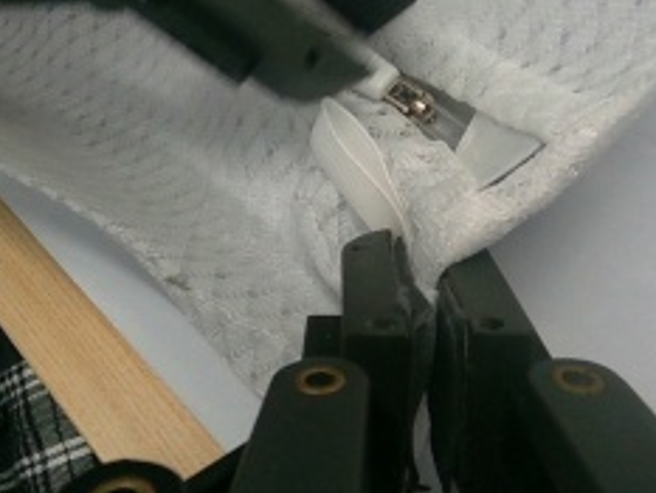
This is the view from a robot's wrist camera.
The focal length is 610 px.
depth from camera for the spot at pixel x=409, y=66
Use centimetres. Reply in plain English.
13.1 centimetres, roughly.

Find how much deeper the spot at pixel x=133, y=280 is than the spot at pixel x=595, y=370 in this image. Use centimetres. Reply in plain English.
That's about 8.8 centimetres.

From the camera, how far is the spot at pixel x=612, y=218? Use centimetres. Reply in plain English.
Roughly 11.2 centimetres.

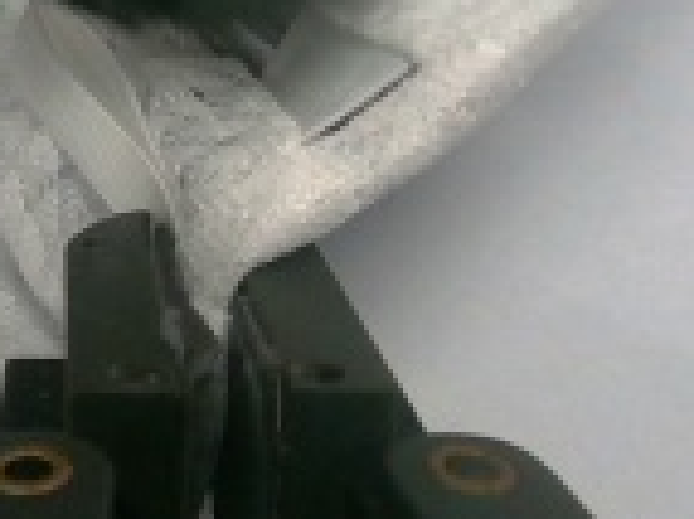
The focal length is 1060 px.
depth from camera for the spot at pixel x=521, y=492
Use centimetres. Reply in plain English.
6.9 centimetres, roughly.

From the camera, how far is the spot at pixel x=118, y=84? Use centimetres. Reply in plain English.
Roughly 10.1 centimetres.

